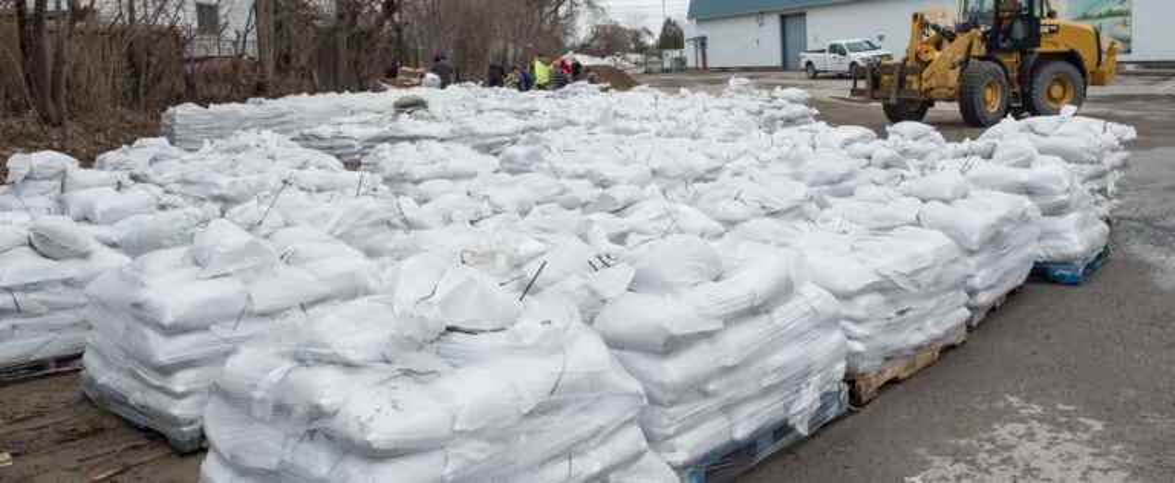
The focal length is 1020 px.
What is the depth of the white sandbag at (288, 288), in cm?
387.3
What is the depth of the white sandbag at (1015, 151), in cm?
639.1
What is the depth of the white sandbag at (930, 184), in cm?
550.4
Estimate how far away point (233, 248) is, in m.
3.84
